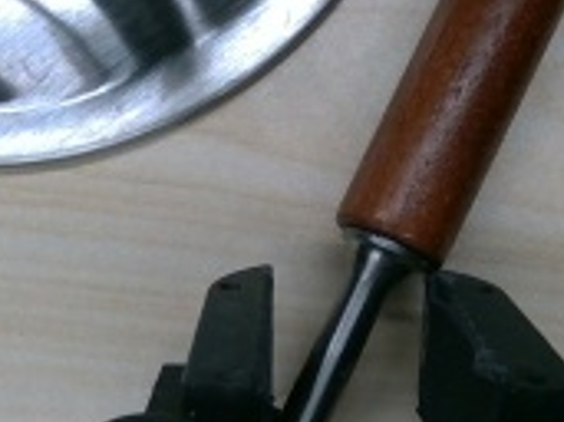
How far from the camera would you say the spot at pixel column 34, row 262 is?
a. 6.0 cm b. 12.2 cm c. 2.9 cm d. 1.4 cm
b
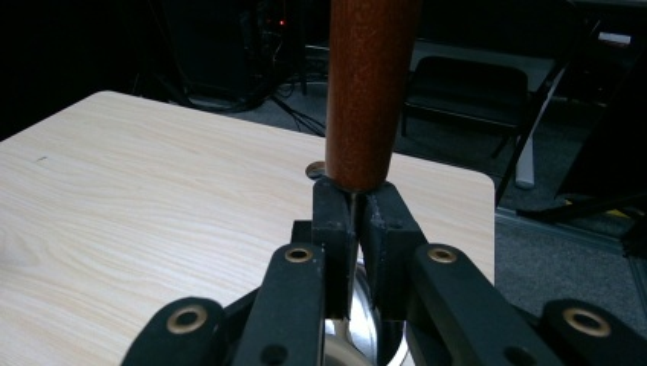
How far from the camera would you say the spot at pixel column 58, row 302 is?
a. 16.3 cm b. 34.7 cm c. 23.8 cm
b
